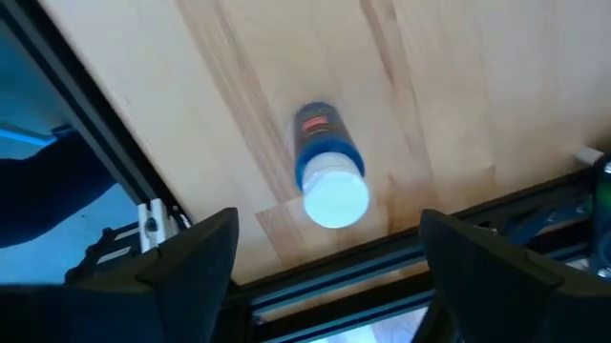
Tell me the gap between the fingertips and the blue paint bottle at (x=329, y=166). I need it in inches. Digits only. 1.0
